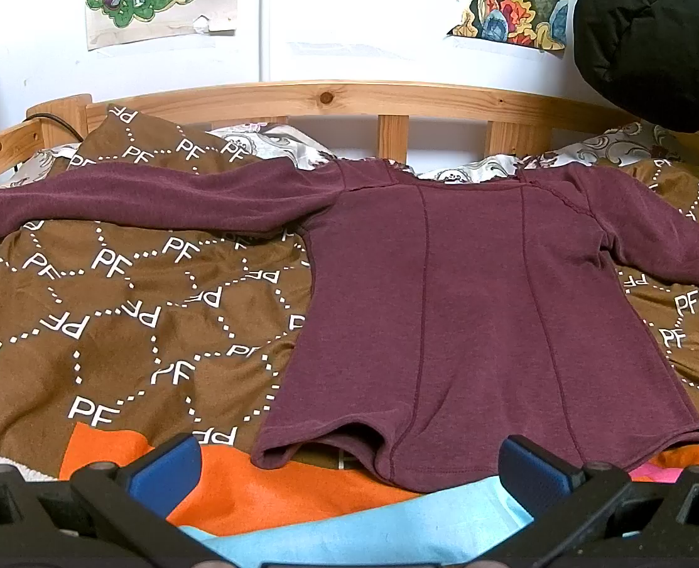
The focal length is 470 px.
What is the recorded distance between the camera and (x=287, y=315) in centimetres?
44.4

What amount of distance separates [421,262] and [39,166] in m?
0.49

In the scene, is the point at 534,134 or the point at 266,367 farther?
the point at 534,134

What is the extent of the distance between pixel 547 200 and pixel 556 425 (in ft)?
1.15

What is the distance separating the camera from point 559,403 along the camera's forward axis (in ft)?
1.13

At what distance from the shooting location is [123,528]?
0.06m

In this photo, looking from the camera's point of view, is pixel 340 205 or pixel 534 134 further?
pixel 534 134

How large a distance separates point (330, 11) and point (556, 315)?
1.938 feet

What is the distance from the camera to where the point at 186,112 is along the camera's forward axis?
2.175 ft

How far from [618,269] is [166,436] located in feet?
1.74

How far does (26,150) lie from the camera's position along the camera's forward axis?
55.4cm

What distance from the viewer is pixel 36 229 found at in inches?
14.36

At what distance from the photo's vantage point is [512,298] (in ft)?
1.54

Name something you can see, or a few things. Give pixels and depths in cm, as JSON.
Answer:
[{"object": "brown bedspread", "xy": [146, 291], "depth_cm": 38.4}]

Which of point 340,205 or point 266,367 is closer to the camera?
point 266,367

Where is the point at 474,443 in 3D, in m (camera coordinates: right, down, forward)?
(0.090, 0.113, 0.311)

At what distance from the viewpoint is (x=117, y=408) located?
29.1cm

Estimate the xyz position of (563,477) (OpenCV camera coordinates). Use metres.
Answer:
(0.049, 0.043, 0.092)
